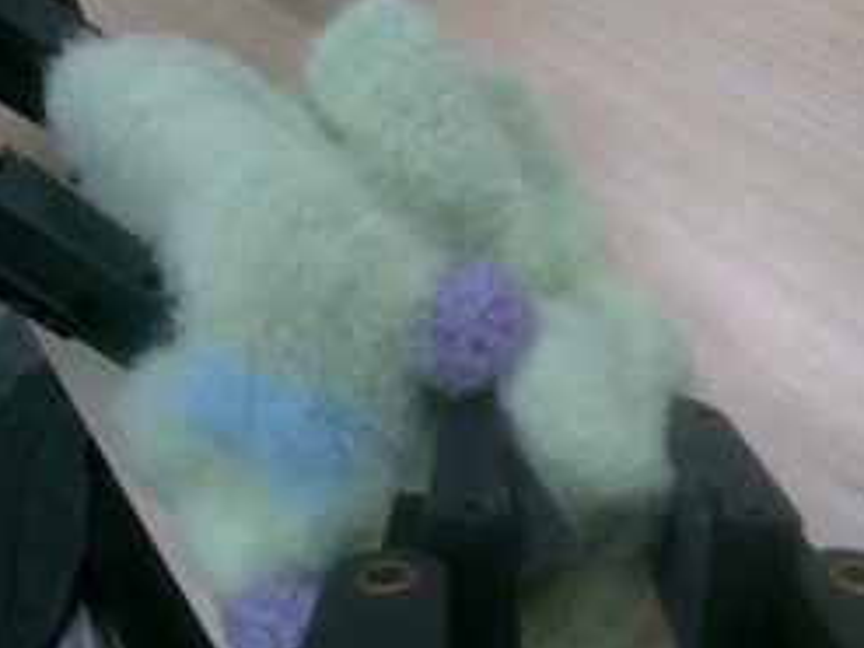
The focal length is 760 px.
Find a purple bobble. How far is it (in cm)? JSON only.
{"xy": [477, 320], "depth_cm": 8.7}
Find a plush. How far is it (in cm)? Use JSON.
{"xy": [362, 215], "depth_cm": 9.3}
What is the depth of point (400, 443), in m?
0.089
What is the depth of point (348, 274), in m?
0.098
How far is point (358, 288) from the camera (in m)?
0.093
